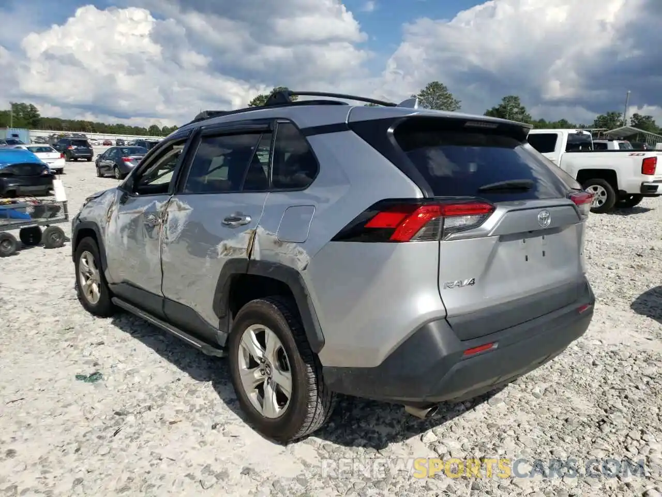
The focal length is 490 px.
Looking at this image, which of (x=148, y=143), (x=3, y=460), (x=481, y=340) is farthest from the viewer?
(x=148, y=143)

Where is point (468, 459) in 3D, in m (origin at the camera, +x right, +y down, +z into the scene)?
(0.76, 1.17, 2.74)

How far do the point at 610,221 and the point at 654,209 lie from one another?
333 cm

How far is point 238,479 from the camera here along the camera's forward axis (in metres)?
2.57

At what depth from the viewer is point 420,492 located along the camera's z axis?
8.13 feet

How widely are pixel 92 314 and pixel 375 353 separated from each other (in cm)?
377

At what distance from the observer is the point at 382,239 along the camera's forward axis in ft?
7.23

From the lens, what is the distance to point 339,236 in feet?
7.67

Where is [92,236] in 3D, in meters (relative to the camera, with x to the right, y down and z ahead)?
(-2.33, -0.12, 4.82)

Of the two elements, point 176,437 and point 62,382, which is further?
point 62,382

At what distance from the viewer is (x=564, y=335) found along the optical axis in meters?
2.69

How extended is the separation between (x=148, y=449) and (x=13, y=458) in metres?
0.72

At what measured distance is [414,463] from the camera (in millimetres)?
2713

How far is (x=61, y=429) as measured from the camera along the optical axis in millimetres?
2998

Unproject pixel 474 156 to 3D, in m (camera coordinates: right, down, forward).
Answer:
(0.76, -0.49, 2.61)

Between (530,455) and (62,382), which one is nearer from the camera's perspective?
(530,455)

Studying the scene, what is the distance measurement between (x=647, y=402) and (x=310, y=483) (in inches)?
93.8

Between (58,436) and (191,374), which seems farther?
(191,374)

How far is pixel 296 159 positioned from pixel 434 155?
0.79 metres

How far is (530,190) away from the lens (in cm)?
266

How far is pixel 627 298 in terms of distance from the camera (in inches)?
219

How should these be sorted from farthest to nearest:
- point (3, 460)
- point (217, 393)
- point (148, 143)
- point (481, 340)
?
point (148, 143) → point (217, 393) → point (3, 460) → point (481, 340)

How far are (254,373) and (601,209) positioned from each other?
11.7 metres
